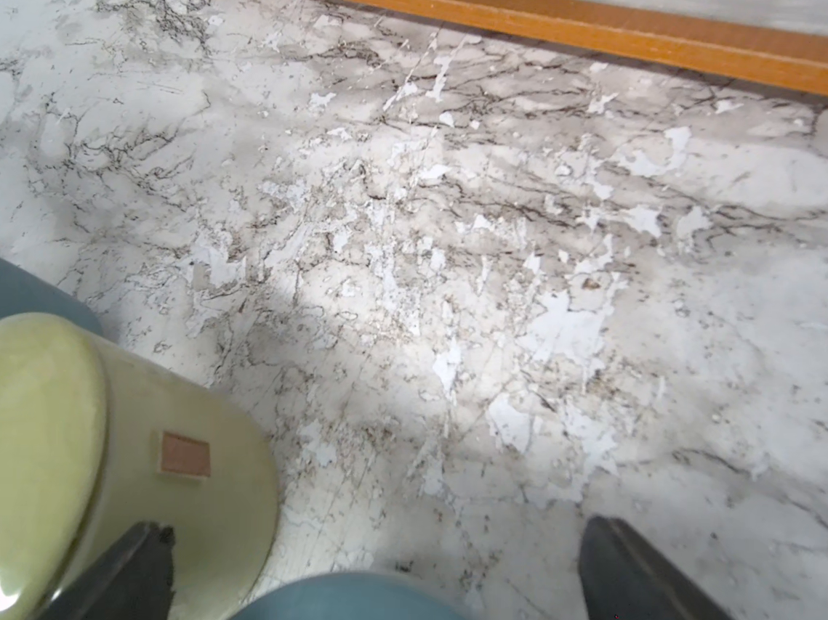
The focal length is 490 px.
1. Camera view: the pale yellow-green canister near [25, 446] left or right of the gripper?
Left
